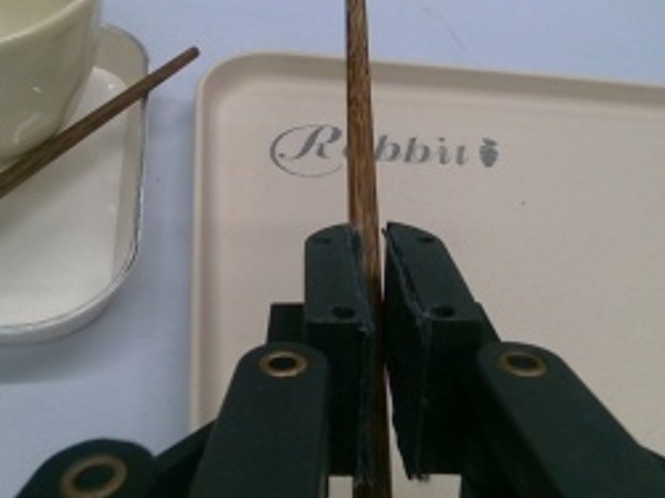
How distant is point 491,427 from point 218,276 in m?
0.127

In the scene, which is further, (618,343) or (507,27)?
(507,27)

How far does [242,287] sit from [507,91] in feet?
0.587

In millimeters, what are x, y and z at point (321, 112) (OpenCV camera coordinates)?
(-5, -59, 249)

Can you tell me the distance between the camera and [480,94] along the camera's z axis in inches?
11.10

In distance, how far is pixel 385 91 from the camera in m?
0.269

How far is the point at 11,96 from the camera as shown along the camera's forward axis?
0.148 m

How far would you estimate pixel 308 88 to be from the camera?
259mm

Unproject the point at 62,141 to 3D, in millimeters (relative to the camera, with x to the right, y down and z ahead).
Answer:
(-86, -34, 180)

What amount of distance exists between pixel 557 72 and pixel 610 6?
0.146 metres

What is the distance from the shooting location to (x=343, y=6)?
12.59 inches

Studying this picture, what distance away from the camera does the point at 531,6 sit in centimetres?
36.7

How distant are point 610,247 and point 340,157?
112 mm

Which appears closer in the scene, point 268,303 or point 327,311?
point 327,311

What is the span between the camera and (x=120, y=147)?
0.693 feet

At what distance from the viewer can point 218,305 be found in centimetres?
17.5

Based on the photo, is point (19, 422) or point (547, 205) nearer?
point (19, 422)
